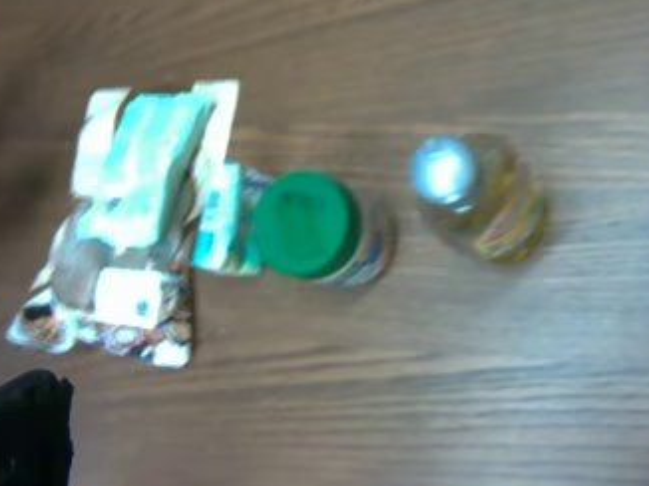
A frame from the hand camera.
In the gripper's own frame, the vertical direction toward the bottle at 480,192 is down.
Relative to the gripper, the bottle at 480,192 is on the right.
